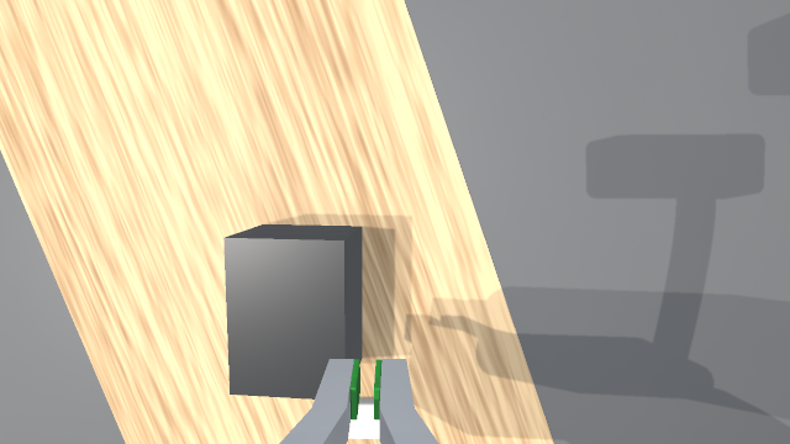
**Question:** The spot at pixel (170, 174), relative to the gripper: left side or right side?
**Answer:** Left

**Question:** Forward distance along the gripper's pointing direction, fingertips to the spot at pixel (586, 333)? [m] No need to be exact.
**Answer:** 0.05 m

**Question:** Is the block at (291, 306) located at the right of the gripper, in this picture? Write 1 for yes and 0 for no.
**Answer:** 0

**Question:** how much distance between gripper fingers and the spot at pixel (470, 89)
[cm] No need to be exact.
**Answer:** 13 cm

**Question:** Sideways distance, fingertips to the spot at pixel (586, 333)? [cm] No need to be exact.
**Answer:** 10 cm to the right

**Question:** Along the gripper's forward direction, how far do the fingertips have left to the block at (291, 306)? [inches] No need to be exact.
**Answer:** 1 in

